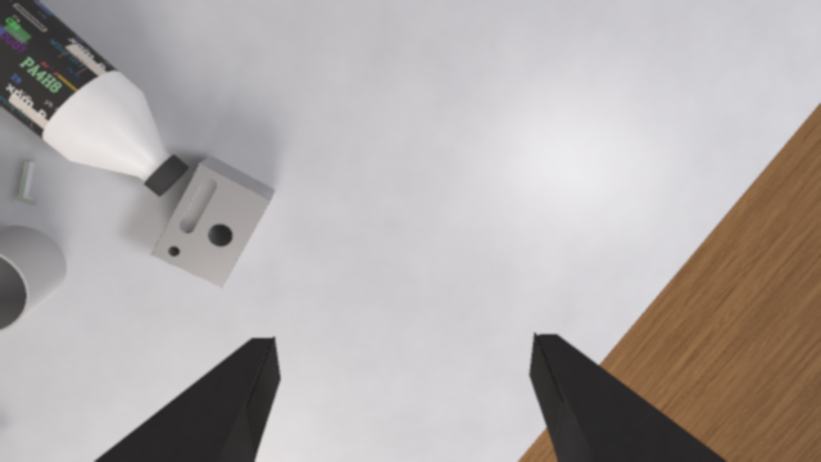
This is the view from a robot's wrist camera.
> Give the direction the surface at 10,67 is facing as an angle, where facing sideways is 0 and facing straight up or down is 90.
roughly 89 degrees
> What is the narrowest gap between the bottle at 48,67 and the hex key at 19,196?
roughly 4 cm
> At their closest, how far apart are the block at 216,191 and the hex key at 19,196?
roughly 9 cm
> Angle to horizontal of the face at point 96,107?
roughly 25 degrees
